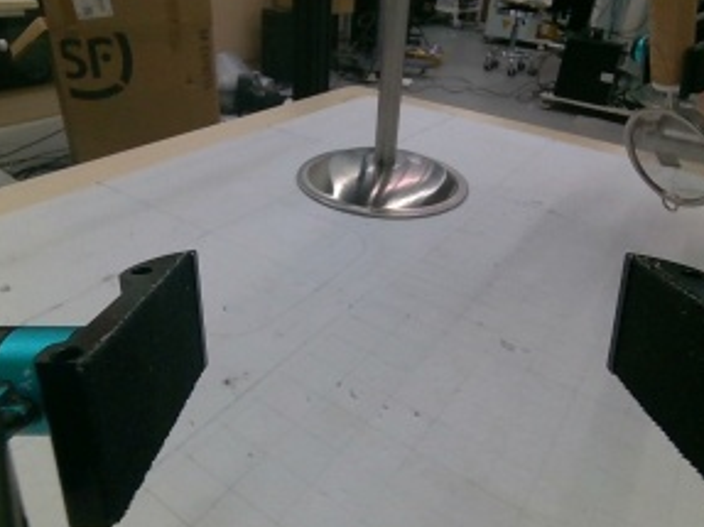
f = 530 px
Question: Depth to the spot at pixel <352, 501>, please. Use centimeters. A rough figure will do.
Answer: Somewhere near 20 centimeters.

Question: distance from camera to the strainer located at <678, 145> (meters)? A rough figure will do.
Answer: The strainer located at <678, 145> sits about 0.32 meters away.

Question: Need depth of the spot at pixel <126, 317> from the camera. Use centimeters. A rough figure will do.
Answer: Depth: 7 centimeters.

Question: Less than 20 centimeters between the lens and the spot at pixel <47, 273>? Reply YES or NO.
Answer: NO

